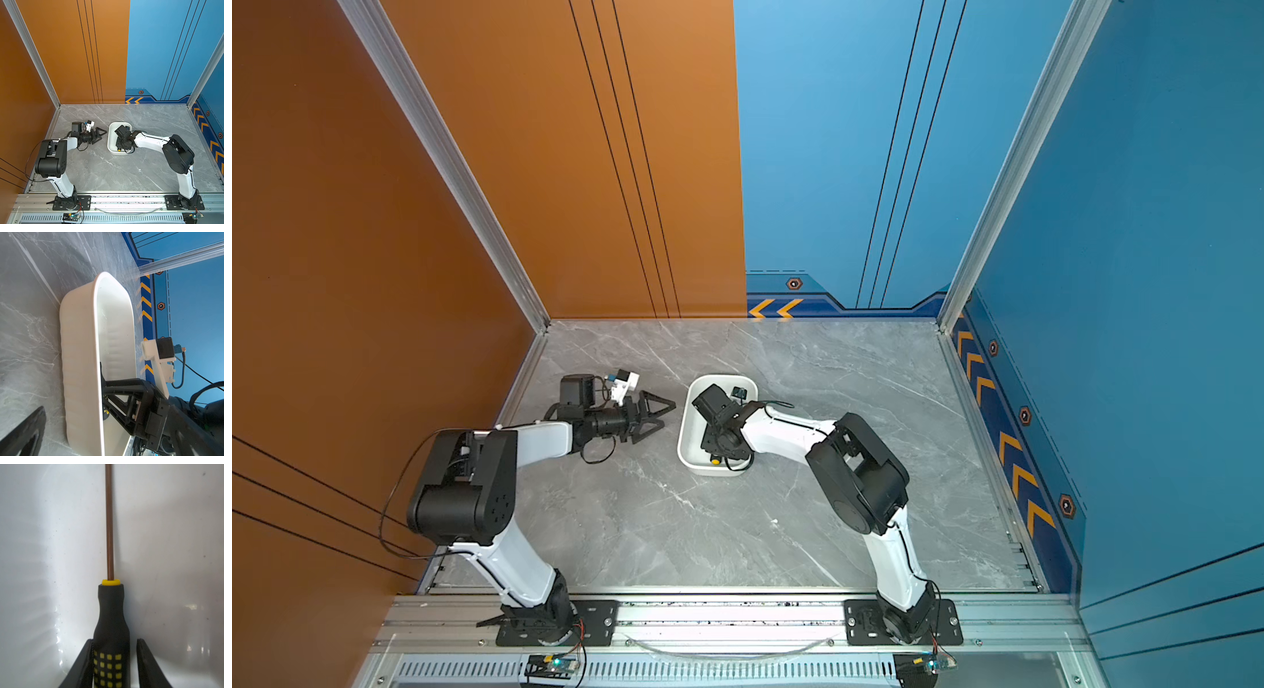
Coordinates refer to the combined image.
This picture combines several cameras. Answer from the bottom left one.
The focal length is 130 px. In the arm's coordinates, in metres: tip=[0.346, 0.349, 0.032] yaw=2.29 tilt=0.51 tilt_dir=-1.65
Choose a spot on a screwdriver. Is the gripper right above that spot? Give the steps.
Screwdriver: at (110, 604)
Spot straight below the gripper: (116, 646)
Offset right in the picture ≈ -0.003 m
Offset up in the picture ≈ 0.032 m
Picture right, in the arm's axes = (cos(yaw), sin(yaw)) = (cos(2.29), sin(2.29)) = (-0.659, 0.752)
Picture up, in the arm's axes = (-sin(yaw), cos(yaw)) = (-0.752, -0.659)
Move = offset right × picture right + offset up × picture up = -0.003 × (-0.659, 0.752) + 0.032 × (-0.752, -0.659) = (-0.022, -0.023) m
Goal = tip + move = (0.346, 0.349) + (-0.022, -0.023) = (0.324, 0.326) m
Distance to move = √((-0.022)² + (-0.023)²) = 0.032 m
Lined up (within 0.02 m)? 0.032 ≥ 0.02, so no
